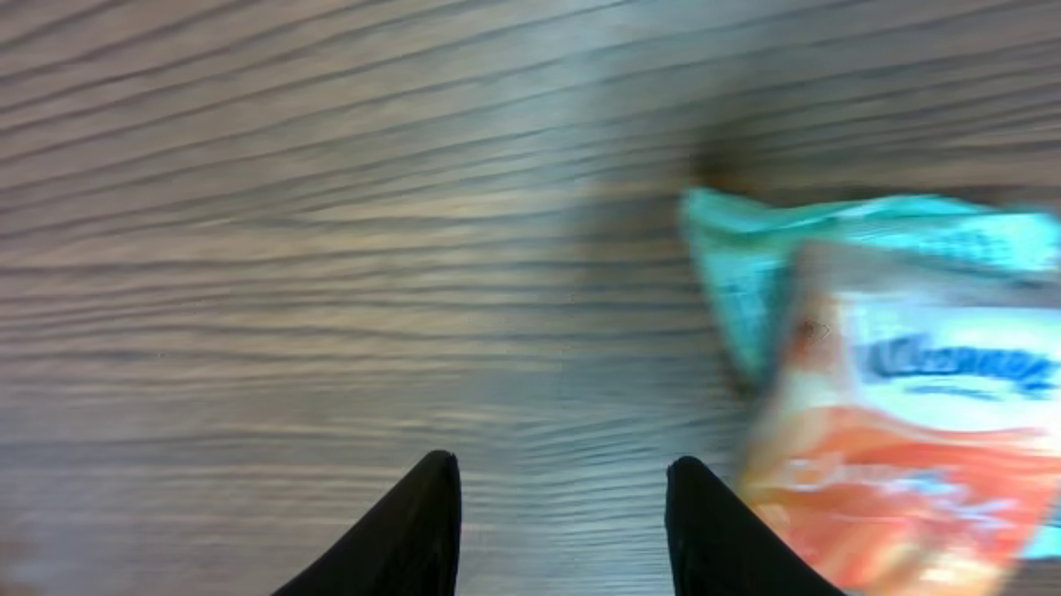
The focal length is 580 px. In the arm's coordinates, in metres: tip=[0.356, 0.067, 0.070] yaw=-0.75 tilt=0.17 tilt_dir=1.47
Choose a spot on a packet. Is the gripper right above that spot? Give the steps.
Packet: pixel (955, 361)
Where the gripper would land: (597, 311)
Offset right in the picture: about 0.078 m
Offset up in the picture: about 0.007 m, after correcting for the viewing angle (in raw pixels, the point is below the landing spot)
Picture right, in the arm's axes = (cos(yaw), sin(yaw)) = (cos(-0.75), sin(-0.75)) = (0.732, -0.682)
Picture up, in the arm's axes = (-sin(yaw), cos(yaw)) = (0.682, 0.732)
Move = offset right * picture right + offset up * picture up = 0.078 * (0.732, -0.682) + 0.007 * (0.682, 0.732) = (0.062, -0.048) m
Target = tip + move = (0.356, 0.067) + (0.062, -0.048) = (0.418, 0.019) m
Distance to move = sqrt(0.062^2 + (-0.048)^2) = 0.078 m
Lined up (within 0.02 m)? 0.078 >= 0.02, so no
